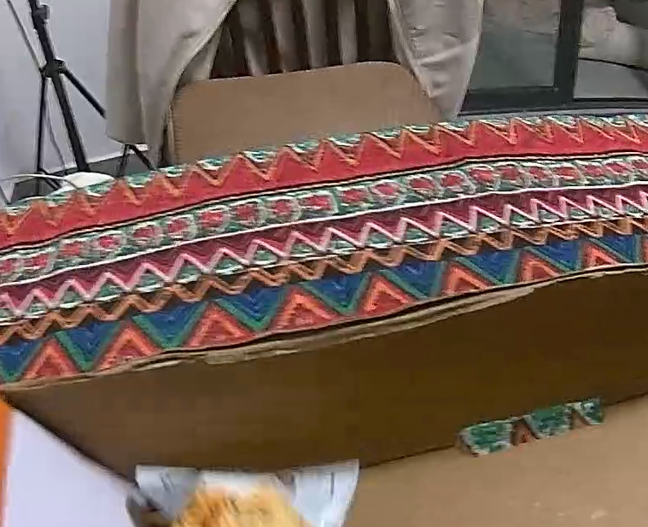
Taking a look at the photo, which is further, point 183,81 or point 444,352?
point 183,81

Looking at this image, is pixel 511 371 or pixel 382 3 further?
pixel 382 3

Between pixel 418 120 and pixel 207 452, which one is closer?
pixel 207 452

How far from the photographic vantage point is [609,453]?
0.656 feet

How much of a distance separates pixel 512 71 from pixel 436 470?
6.622 ft

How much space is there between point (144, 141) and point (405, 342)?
0.900 meters

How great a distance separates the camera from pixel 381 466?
0.656ft

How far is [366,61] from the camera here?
1006 mm

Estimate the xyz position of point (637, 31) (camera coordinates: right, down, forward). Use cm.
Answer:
(126.1, -98.4, 224.3)

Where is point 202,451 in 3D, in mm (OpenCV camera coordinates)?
(-35, 53, 175)

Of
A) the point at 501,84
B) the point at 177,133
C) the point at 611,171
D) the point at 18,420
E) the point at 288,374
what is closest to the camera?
the point at 18,420

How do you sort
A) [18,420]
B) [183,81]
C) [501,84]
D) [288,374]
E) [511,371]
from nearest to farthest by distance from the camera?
1. [18,420]
2. [288,374]
3. [511,371]
4. [183,81]
5. [501,84]

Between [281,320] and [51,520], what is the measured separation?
0.441ft

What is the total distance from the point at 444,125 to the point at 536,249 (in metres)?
0.114

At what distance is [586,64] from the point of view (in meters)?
2.227

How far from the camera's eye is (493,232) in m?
0.296

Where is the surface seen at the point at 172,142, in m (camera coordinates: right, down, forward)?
(-0.198, -0.168, 0.837)

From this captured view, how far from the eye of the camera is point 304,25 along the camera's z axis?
961 mm

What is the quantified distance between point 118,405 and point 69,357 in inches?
4.01

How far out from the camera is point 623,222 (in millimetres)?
303

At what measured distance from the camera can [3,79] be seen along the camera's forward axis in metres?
1.448

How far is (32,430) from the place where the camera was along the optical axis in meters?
0.147

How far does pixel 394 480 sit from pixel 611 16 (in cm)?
263.1
